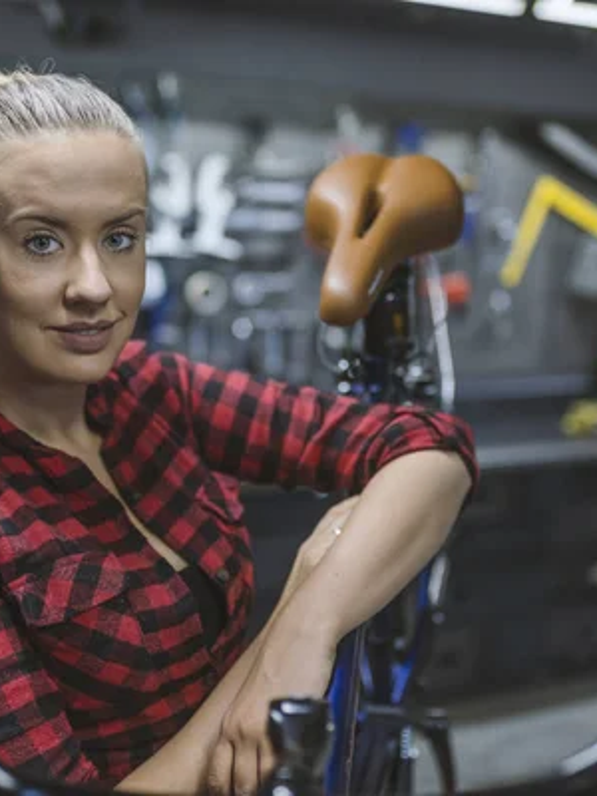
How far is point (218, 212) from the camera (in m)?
2.984
